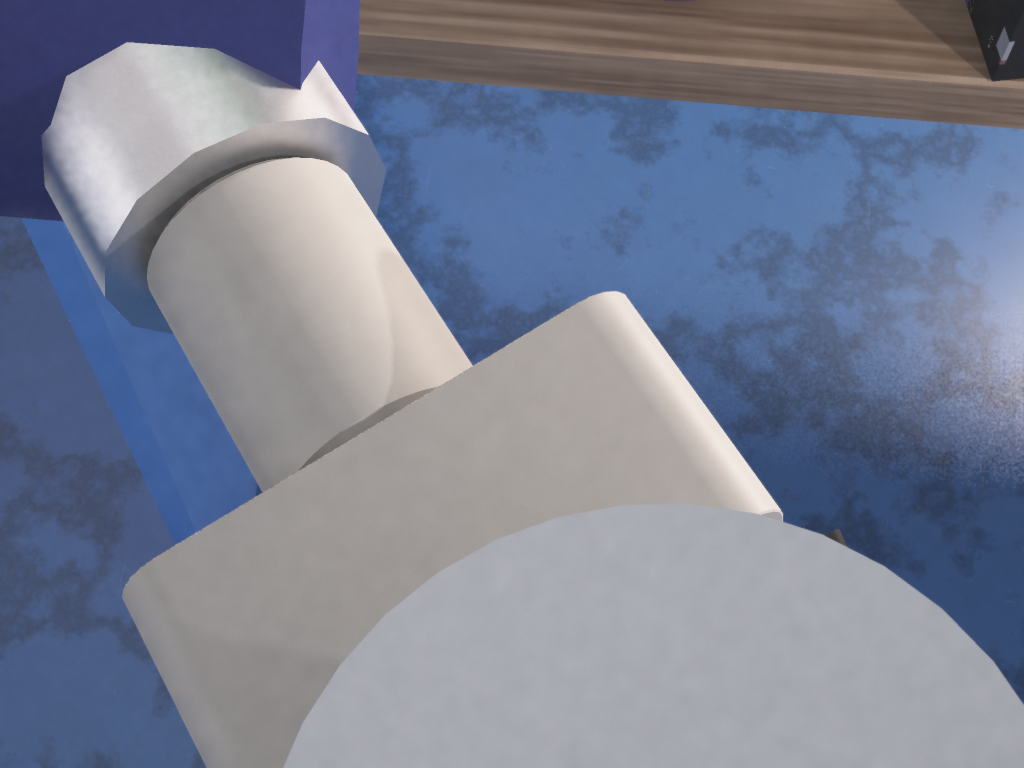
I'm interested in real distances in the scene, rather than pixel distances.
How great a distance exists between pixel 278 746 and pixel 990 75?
0.449 m

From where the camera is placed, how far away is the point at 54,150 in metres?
0.384

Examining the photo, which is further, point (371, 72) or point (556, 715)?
point (371, 72)

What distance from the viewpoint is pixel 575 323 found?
340 mm

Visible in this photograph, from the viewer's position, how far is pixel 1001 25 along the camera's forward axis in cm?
62.7

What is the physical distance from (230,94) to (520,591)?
214mm

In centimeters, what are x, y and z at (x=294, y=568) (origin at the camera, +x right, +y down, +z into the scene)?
(-4.4, 3.7, 32.7)

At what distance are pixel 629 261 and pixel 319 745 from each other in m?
1.309

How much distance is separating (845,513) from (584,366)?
1.070 metres

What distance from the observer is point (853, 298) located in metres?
1.461

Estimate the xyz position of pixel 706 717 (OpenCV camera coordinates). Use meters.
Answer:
(0.021, 0.036, 0.176)

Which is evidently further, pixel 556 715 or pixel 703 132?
pixel 703 132

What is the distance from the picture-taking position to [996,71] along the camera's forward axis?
2.092 ft

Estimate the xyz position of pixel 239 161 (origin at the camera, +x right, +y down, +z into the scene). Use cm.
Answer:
(-6.2, -5.1, 37.1)

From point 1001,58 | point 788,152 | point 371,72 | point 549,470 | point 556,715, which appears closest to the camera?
point 556,715

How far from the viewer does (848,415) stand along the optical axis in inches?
55.42

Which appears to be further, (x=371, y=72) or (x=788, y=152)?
(x=788, y=152)

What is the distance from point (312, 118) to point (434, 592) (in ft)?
0.681

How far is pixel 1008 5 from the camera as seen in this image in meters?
0.619

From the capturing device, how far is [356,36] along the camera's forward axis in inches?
18.20

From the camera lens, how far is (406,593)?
1.056 ft

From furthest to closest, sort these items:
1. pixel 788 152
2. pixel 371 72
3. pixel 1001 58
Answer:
pixel 788 152, pixel 371 72, pixel 1001 58

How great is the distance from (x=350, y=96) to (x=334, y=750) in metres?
0.306
